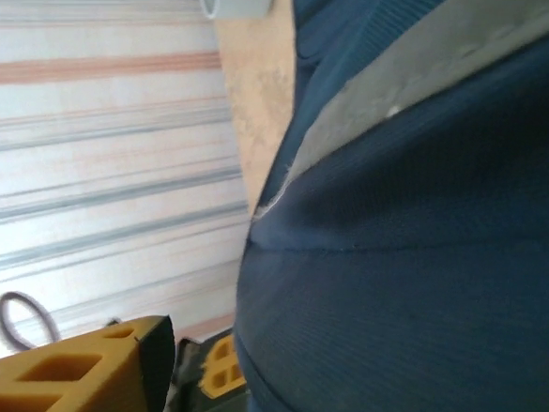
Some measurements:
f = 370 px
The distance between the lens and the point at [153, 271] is 707mm.
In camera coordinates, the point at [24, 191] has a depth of 617mm.
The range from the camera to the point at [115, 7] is 648mm.
